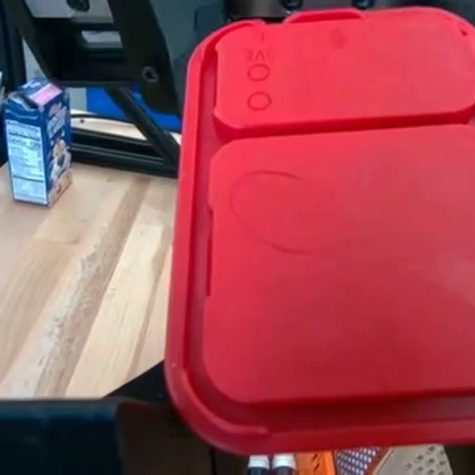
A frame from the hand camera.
> Compared to the lid at (x=374, y=330), is the blue carton at (x=36, y=114) more to the left or to the right in this photo?
left
> For grasp planning: is the width of the blue carton at (x=36, y=114) less than 5 cm? True or false?
False.
> With respect to the lid at (x=374, y=330), does the blue carton at (x=36, y=114) appear down or up in the frame?
up
> Hey, can you tell me whether the lid at (x=374, y=330) is closer to the camera or farther from it than the blue carton at (x=36, y=114)?
closer
